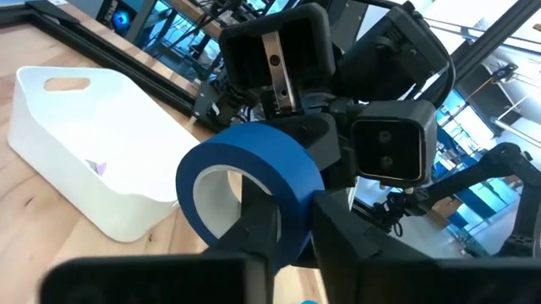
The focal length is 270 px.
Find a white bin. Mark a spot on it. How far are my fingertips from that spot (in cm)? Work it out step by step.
Where the fingertips would meet: at (297, 202), depth ≈ 11.0 cm
White bin: at (98, 126), depth ≈ 37.9 cm
Forward = object depth - fingertip depth = 37.9 - 11.0 = 26.9 cm
Right of the fingertips ≈ -25.3 cm
Down from the fingertips ≈ -5.9 cm
Distance = sqrt(forward^2 + right^2 + down^2) = sqrt(26.9^2 + (-25.3)^2 + (-5.9)^2) = 37.4 cm
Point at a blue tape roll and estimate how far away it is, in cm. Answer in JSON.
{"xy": [252, 149], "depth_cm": 10.3}
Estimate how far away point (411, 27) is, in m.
0.20
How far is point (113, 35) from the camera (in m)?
0.62
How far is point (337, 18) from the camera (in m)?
0.32
